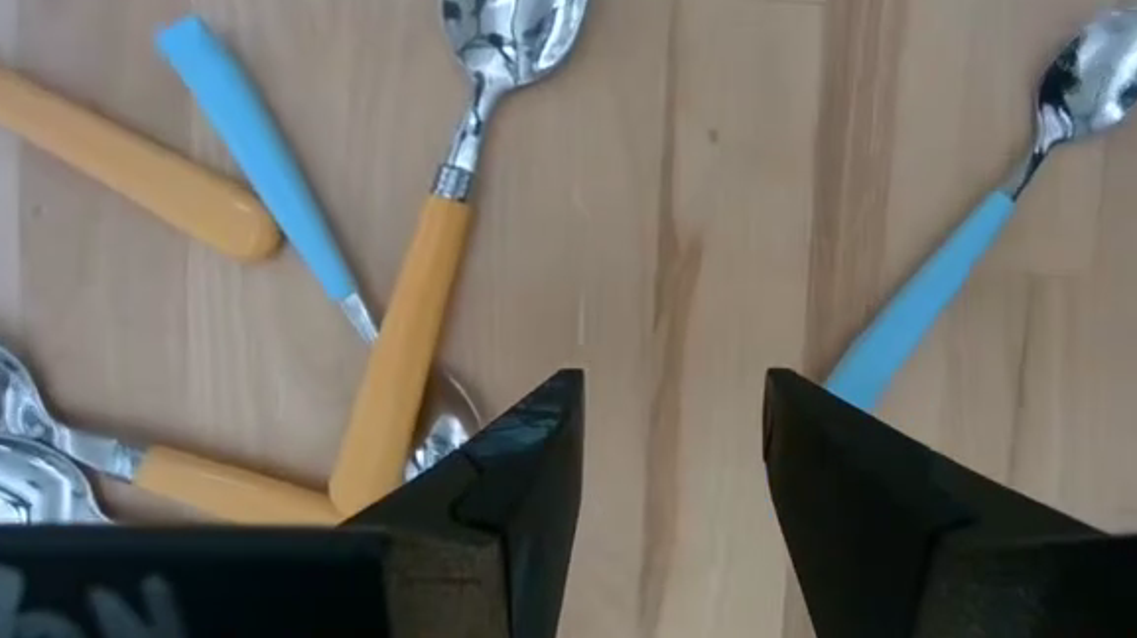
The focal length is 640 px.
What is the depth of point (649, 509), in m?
0.199
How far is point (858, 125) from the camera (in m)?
0.196
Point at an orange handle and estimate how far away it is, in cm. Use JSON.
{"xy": [201, 201], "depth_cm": 18.2}
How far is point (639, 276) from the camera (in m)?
0.195
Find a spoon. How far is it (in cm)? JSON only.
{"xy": [1104, 71], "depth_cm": 18.7}
